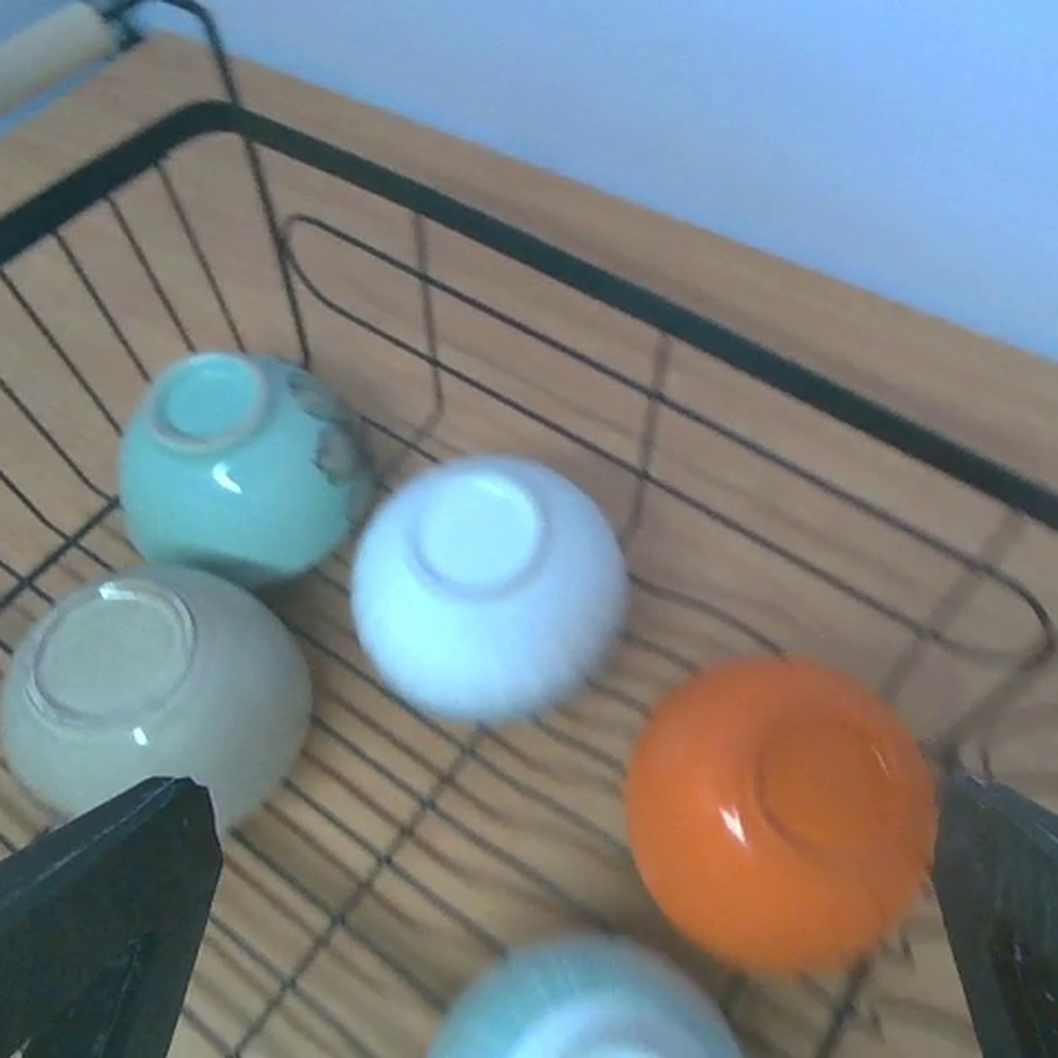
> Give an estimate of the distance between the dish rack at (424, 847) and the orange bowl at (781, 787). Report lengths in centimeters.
Straight line: 15.3 centimeters.
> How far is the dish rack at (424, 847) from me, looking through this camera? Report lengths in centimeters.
That's 35.6 centimeters.
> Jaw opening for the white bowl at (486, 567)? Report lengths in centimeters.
I'd say 11.1 centimeters.
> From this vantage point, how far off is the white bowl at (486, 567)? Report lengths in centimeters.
Its depth is about 33.0 centimeters.
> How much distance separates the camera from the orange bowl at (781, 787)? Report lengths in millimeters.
The camera is 289 millimeters from the orange bowl at (781, 787).
